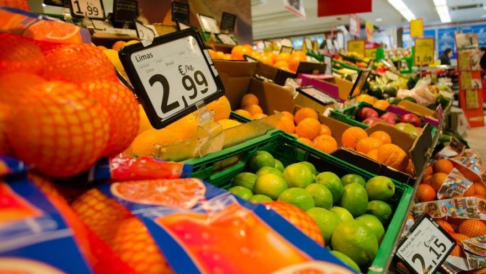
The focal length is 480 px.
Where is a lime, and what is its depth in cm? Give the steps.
Pixel: (355, 241)
Edge pixels: (337, 227), (374, 257)
Apparent size = sqrt((374 - 337)^2 + (257 - 227)^2) = 48 px
Actual size ≈ 6.1 cm
Depth = focal length * actual size / apparent size = 480 * 6.1 / 48 = 61.0 cm
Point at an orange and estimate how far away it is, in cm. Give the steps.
Pixel: (58, 129)
Edge pixels: (11, 123), (108, 137)
Apparent size = sqrt((108 - 11)^2 + (137 - 123)^2) = 98 px
Actual size ≈ 8.3 cm
Depth = focal length * actual size / apparent size = 480 * 8.3 / 98 = 40.7 cm
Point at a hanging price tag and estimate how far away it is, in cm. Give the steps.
Pixel: (171, 75)
Edge pixels: (119, 53), (222, 95)
Apparent size = sqrt((222 - 119)^2 + (95 - 53)^2) = 111 px
Actual size ≈ 15.9 cm
Depth = focal length * actual size / apparent size = 480 * 15.9 / 111 = 68.8 cm
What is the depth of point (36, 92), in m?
0.405
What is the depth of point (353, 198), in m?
0.767
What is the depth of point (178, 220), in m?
0.412
